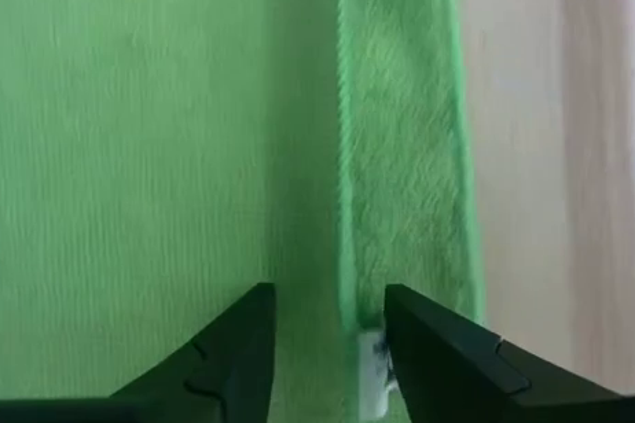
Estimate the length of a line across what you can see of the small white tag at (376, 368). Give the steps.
True span ≈ 2.3 cm
Endpoints: (376, 327), (378, 418)
Apparent span = √((378 - 376)² + (418 - 327)²) = 91 px
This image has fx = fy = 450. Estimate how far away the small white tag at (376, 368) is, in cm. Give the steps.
Distance from the camera = focal length × true span / apparent span = 450 × 2.3 / 91 = 11.4 cm
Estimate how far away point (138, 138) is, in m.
0.111
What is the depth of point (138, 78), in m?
0.111
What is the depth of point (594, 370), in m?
0.118
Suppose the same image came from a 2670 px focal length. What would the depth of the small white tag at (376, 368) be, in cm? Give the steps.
Distance from the camera = focal length × true span / apparent span = 2670 × 2.3 / 91 = 67.5 cm
